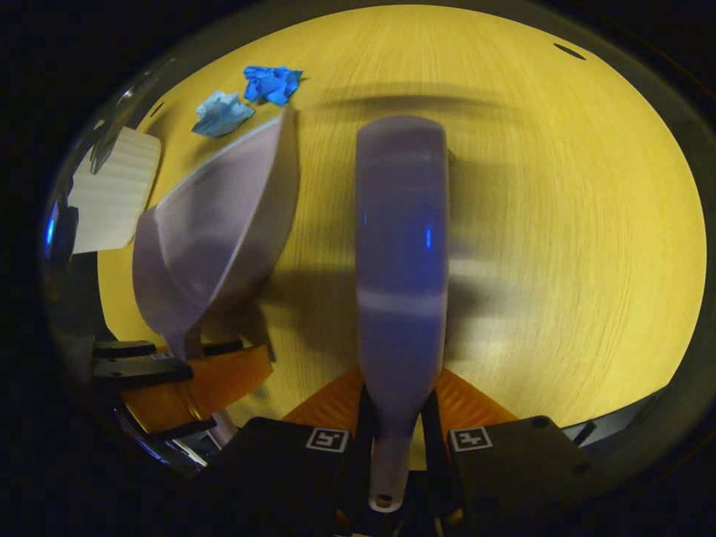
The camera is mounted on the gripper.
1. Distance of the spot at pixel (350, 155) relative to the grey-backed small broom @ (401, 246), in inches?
Approx. 4.0 in
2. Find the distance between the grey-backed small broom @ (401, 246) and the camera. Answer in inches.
Approx. 3.3 in
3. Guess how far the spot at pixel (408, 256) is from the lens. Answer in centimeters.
Approx. 8.3 cm
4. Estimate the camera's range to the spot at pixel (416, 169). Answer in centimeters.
Approx. 7.9 cm
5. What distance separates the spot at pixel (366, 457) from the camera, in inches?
Approx. 2.2 in
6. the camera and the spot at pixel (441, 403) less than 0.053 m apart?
No
